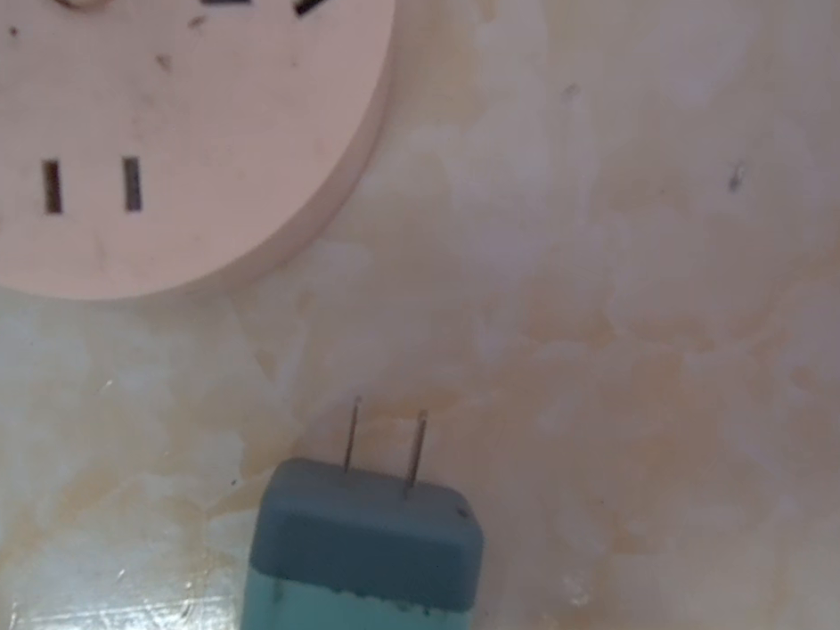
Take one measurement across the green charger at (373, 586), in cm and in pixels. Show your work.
Physical size ≈ 4.0 cm
Edge pixels: (249, 564), (473, 605)
Apparent size = √((473 − 249)² + (605 − 564)²) = 228 px
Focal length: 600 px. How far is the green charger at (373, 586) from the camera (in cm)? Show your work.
Depth = focal length × physical size / apparent size = 600 × 4.0 / 228 = 10.5 cm
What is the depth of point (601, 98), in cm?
12.4
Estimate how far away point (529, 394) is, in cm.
12.9
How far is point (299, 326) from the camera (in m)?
0.127
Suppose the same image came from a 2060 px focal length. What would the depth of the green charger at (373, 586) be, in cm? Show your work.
Depth = focal length × physical size / apparent size = 2060 × 4.0 / 228 = 36.1 cm
